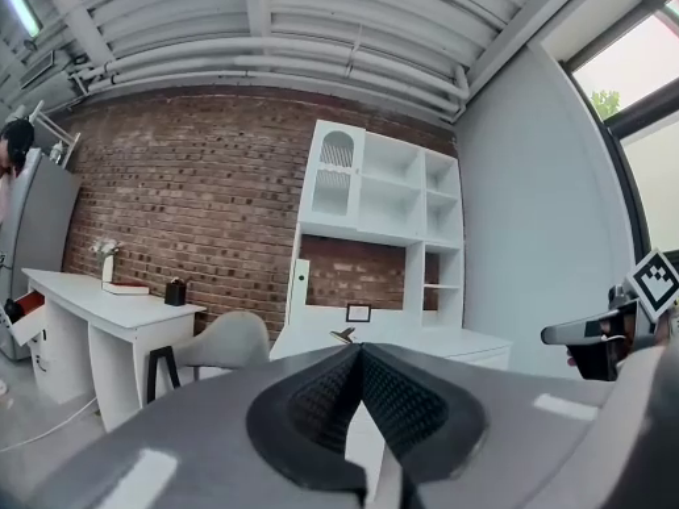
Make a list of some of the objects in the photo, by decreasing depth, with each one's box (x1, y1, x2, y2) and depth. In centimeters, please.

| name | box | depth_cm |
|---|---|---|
| small black picture frame | [346, 304, 372, 324] | 116.2 |
| white desk | [271, 305, 511, 501] | 89.0 |
| grey chair | [146, 312, 270, 404] | 78.1 |

